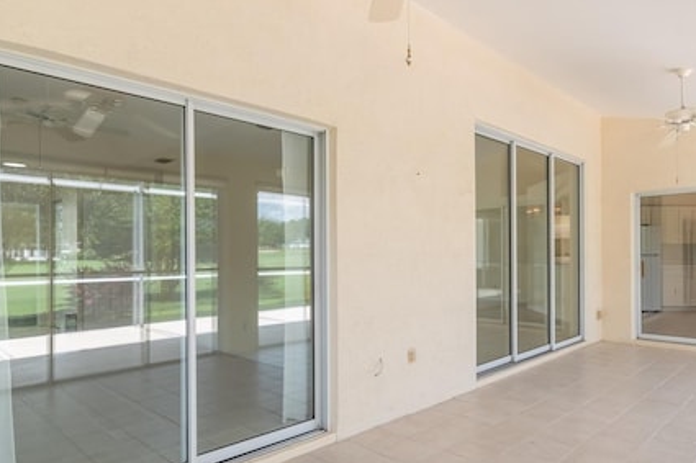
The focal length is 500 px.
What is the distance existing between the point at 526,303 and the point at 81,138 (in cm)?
465

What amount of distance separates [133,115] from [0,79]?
60 cm

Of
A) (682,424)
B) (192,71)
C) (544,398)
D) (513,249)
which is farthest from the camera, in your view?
(513,249)

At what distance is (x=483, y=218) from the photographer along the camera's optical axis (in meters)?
4.98

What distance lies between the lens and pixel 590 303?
6.66 metres

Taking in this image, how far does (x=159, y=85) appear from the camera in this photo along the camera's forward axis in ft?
9.28

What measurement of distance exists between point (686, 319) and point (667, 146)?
2.37 m

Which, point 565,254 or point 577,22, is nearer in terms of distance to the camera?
point 577,22

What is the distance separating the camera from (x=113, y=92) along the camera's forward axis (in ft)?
9.14

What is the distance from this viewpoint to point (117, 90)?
2.78m

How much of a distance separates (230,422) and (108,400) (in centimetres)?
74

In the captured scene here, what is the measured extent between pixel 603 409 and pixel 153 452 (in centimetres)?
342

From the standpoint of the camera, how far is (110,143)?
286cm

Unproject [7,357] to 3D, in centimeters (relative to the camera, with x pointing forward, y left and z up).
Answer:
(248, 158, -59)

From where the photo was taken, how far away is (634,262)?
21.9 feet

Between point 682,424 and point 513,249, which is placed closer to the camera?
point 682,424

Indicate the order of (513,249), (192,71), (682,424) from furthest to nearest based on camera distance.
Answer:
(513,249)
(682,424)
(192,71)

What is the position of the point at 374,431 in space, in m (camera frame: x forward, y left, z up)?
(3.68, -0.20, -1.48)

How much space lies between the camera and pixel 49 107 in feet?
8.69

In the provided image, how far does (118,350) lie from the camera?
10.0 ft

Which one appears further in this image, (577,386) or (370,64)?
(577,386)

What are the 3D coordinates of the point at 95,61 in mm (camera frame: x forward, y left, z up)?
(2534, 1196, 814)

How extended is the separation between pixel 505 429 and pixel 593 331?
3.84 m
